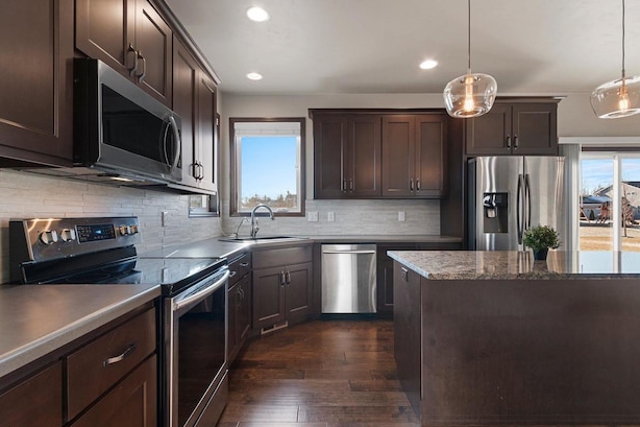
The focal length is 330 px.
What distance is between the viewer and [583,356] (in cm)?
179

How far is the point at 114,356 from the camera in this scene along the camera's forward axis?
946 mm

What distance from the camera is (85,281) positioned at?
4.30 feet

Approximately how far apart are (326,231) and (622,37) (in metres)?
3.07

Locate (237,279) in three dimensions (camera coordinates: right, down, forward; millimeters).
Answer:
(-624, 493, 2474)

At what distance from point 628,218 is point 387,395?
3970 mm

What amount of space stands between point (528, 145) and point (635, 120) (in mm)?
1666

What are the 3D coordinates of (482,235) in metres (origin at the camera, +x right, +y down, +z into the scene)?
(1.62, 0.22, 3.32)

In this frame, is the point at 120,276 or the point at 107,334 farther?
the point at 120,276

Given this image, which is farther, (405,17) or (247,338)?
(247,338)

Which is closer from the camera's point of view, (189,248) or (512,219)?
(189,248)

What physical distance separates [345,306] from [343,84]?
2425 millimetres

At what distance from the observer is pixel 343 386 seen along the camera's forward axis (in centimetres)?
217

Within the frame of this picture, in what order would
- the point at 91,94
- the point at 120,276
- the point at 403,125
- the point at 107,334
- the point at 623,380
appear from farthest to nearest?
the point at 403,125, the point at 623,380, the point at 120,276, the point at 91,94, the point at 107,334

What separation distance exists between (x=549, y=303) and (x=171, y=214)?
262 centimetres

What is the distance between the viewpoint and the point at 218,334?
1.75 m

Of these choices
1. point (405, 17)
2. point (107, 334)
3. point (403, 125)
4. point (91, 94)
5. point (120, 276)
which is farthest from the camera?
point (403, 125)

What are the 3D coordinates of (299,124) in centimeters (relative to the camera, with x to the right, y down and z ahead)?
(-25, -108, 400)

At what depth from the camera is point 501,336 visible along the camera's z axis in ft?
5.81

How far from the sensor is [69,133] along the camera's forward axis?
3.72 feet

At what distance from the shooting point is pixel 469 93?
207cm

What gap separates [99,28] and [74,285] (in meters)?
0.99

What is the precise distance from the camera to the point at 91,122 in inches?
46.2
